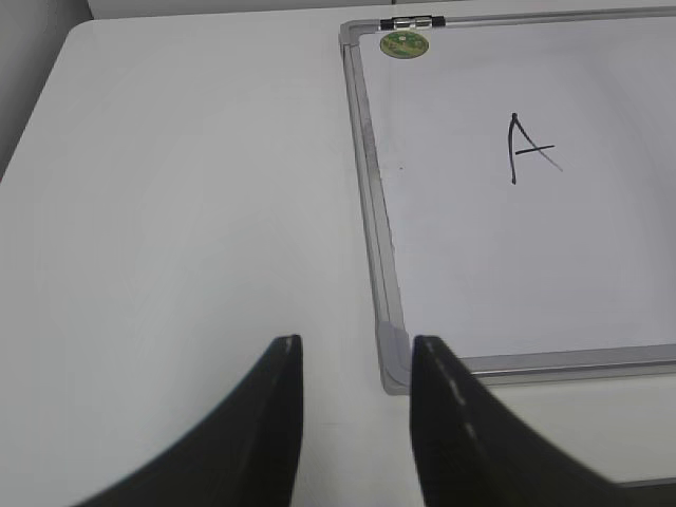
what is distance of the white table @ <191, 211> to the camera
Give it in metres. Around 0.451 m.
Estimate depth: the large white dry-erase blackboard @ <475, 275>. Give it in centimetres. 39.9 cm or so.
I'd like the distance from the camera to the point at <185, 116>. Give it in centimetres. Looks like 53.1 cm.
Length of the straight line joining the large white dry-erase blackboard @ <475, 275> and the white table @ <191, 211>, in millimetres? Around 244 mm, point to point.
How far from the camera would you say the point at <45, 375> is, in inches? Somewhere near 14.1 in.
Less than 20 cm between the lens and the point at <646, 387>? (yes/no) no
